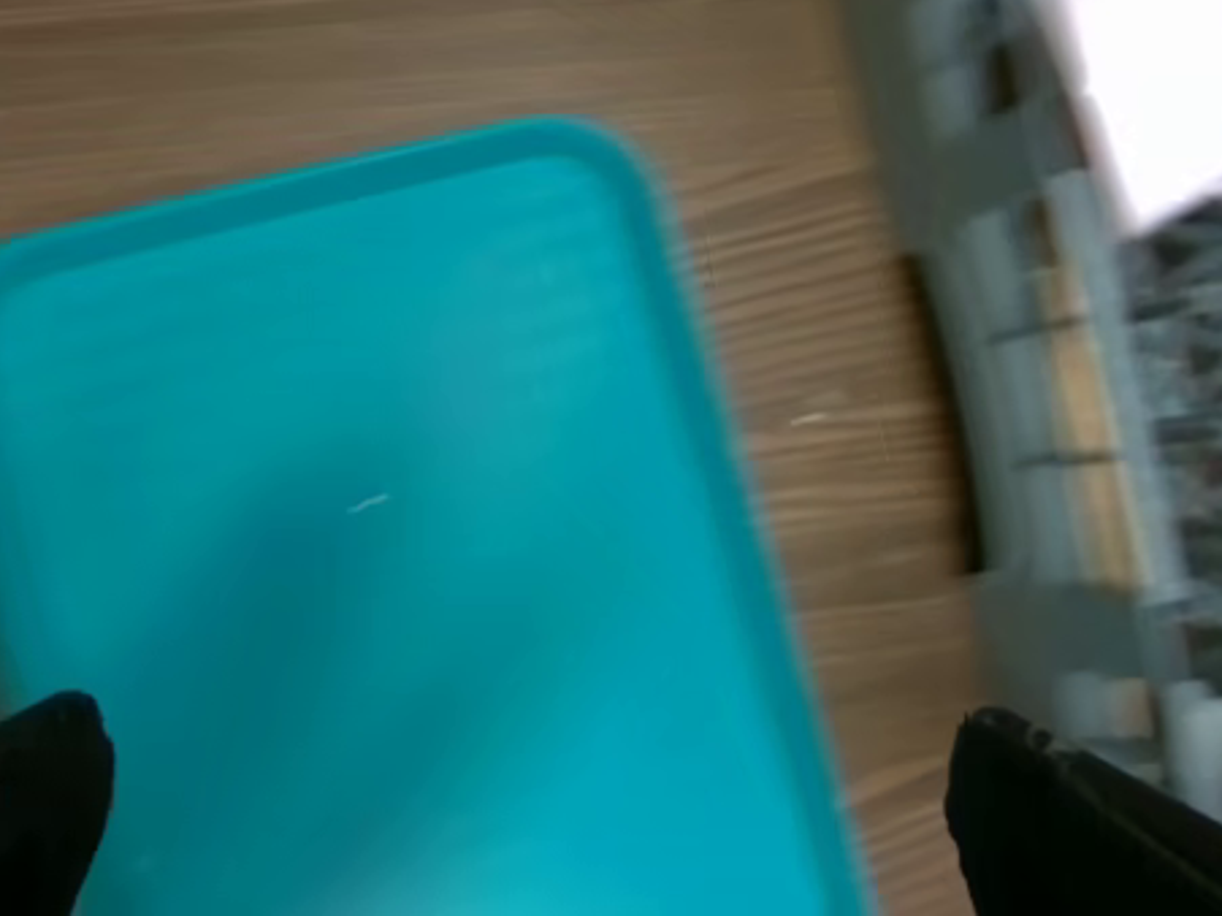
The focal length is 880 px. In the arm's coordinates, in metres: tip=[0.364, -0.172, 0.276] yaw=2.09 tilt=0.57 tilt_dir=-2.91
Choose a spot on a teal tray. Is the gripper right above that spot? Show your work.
Teal tray: at (353, 497)
Spot straight below the gripper: (411, 566)
Offset right in the image ≈ -0.025 m
Offset up in the image ≈ 0.029 m
Image right, in the arm's axes = (cos(yaw), sin(yaw)) = (cos(2.09), sin(2.09)) = (-0.496, 0.868)
Image up, in the arm's axes = (-sin(yaw), cos(yaw)) = (-0.868, -0.496)
Move = offset right × image right + offset up × image up = -0.025 × (-0.496, 0.868) + 0.029 × (-0.868, -0.496) = (-0.013, -0.036) m
Goal = tip + move = (0.364, -0.172) + (-0.013, -0.036) = (0.351, -0.208) m
Distance to move = √((-0.013)² + (-0.036)²) = 0.038 m
Lined up (within 0.02 m)? 0.038 ≥ 0.02, so no
